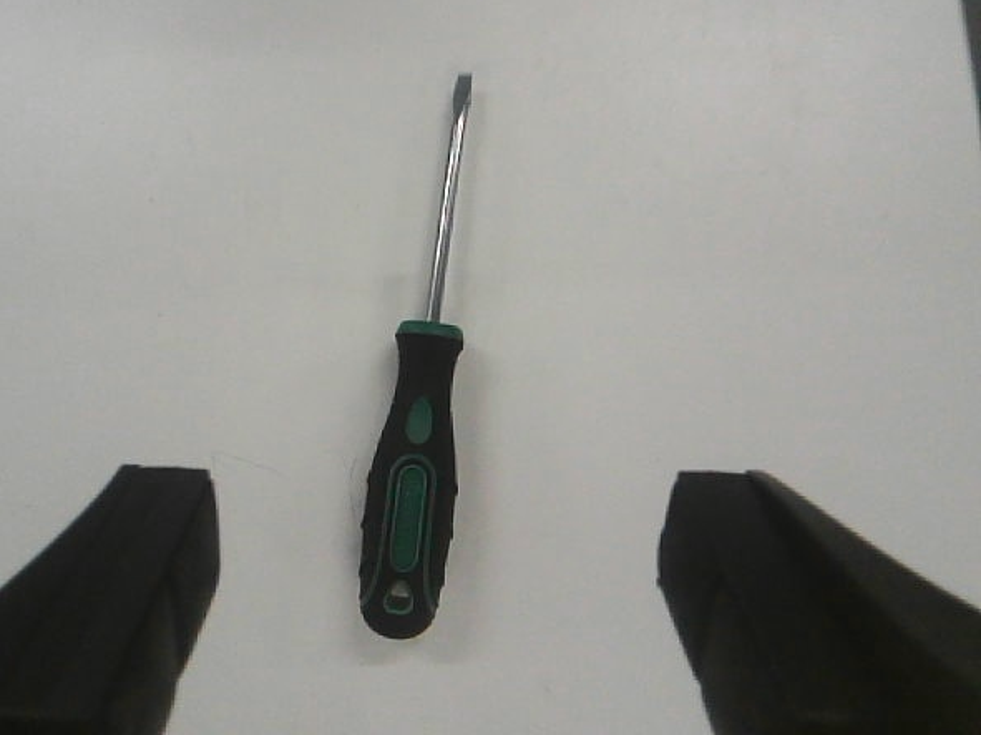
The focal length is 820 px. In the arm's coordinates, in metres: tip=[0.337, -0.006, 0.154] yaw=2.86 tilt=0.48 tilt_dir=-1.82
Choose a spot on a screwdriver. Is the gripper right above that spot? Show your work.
Screwdriver: pixel (407, 523)
Spot straight below the gripper: (447, 451)
Offset right in the picture: about -0.013 m
Offset up in the picture: about -0.024 m
Picture right, in the arm's axes = (cos(yaw), sin(yaw)) = (cos(2.86), sin(2.86)) = (-0.961, 0.278)
Picture up, in the arm's axes = (-sin(yaw), cos(yaw)) = (-0.278, -0.961)
Move = offset right * picture right + offset up * picture up = -0.013 * (-0.961, 0.278) + (-0.024) * (-0.278, -0.961) = (0.019, 0.019) m
Goal = tip + move = (0.337, -0.006) + (0.019, 0.019) = (0.356, 0.013) m
Distance to move = sqrt(0.019^2 + 0.019^2) = 0.027 m
Lined up (within 0.02 m)? 0.027 >= 0.02, so no
